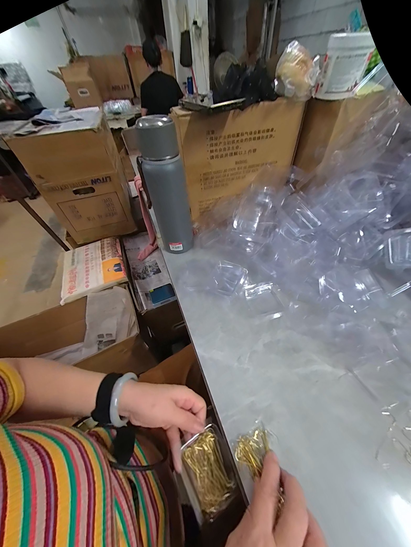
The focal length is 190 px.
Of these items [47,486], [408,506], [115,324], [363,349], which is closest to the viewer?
[47,486]

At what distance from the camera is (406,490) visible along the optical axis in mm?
211

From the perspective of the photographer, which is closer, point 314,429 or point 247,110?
point 314,429

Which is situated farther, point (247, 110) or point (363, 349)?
point (247, 110)

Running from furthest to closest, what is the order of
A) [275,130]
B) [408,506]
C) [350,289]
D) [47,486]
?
[275,130] → [350,289] → [408,506] → [47,486]

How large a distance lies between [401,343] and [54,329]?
1.199 meters

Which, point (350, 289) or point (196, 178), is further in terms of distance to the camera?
point (196, 178)

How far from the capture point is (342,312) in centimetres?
34.3

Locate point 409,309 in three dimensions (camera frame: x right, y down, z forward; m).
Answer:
(0.386, 0.068, 0.352)

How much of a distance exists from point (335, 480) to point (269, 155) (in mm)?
585

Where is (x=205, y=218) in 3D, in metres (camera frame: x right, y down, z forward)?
(0.000, -0.158, 0.536)

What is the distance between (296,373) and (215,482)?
0.183 meters

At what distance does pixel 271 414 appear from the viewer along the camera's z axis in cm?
26.3

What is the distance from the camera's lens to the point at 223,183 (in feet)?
1.584

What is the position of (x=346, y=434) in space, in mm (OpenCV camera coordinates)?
(185, 212, 244)

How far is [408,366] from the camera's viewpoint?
0.950ft

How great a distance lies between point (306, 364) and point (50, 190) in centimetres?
115.1

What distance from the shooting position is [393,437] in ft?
0.793

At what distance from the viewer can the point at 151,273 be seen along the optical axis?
949 mm

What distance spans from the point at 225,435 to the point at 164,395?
3.87 inches

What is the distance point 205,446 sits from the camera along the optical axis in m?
0.269

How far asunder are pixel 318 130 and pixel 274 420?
56.3cm

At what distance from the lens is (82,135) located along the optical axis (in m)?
0.736
